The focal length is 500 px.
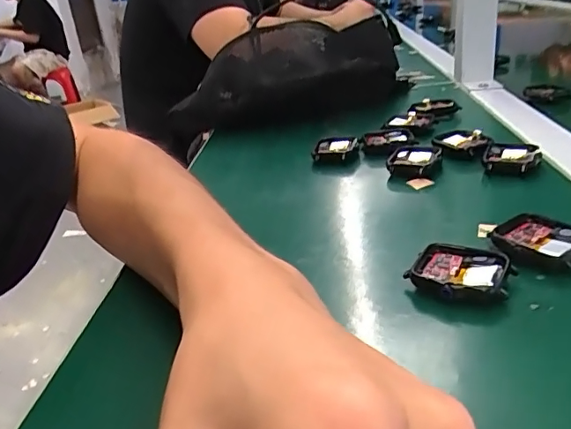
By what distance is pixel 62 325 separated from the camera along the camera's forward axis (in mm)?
1534

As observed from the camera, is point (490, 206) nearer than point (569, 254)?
No

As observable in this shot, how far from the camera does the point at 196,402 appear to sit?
13.0 centimetres

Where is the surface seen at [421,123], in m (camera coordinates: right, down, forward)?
(0.129, -0.086, 0.478)

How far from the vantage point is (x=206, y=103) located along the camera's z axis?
0.557 metres

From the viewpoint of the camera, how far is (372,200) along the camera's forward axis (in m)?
0.376

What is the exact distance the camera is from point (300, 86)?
1.790 feet

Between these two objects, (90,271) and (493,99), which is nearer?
(493,99)

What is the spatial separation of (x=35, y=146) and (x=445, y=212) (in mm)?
285

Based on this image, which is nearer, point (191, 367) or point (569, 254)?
point (191, 367)

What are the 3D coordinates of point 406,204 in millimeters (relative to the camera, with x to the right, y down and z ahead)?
(89, -7, 371)

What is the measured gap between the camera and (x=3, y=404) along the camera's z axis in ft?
4.305

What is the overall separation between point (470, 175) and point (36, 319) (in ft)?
5.067

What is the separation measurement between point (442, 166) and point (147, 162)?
0.724 feet

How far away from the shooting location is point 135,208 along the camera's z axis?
26.0 centimetres

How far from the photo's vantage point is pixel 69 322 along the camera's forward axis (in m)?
1.554

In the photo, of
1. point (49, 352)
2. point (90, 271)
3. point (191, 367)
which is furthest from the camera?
point (90, 271)

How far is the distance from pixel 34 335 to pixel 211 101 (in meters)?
1.306

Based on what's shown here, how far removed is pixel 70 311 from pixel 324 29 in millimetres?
1346

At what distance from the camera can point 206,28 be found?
827mm

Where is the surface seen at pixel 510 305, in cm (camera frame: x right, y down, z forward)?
(10.3, 4.2, 23.0)

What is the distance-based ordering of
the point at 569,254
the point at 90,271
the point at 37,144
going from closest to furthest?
the point at 569,254 < the point at 37,144 < the point at 90,271

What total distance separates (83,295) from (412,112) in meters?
1.419
